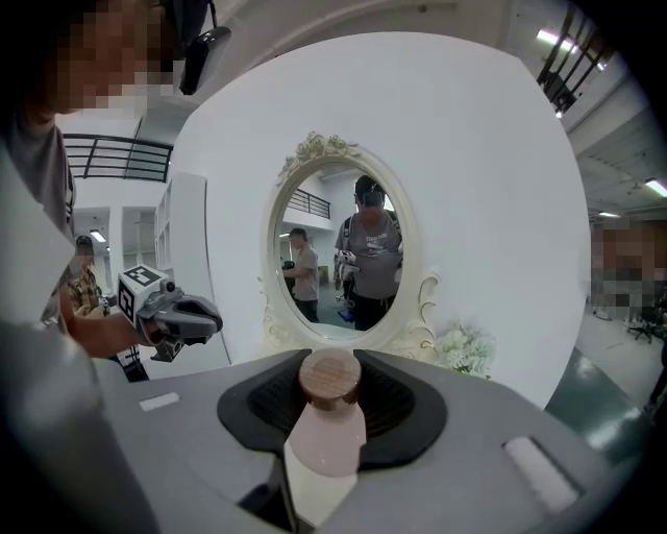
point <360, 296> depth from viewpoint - 0.55 meters
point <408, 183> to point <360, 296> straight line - 0.40 meters
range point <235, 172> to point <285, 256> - 0.78 meters
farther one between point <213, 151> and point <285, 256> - Point <213, 151>
